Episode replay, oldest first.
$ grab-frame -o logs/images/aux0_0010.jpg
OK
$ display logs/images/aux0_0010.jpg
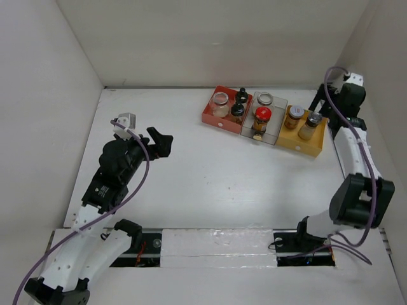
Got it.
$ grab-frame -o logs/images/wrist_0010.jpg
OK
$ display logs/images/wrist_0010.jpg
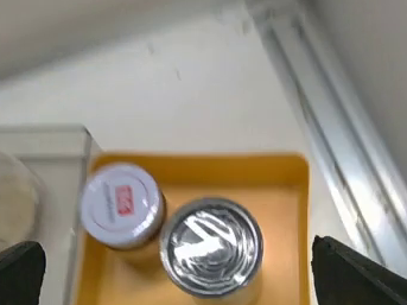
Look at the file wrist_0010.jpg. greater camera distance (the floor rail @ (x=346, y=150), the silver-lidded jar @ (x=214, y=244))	the floor rail
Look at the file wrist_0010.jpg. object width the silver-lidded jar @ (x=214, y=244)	6.3 centimetres
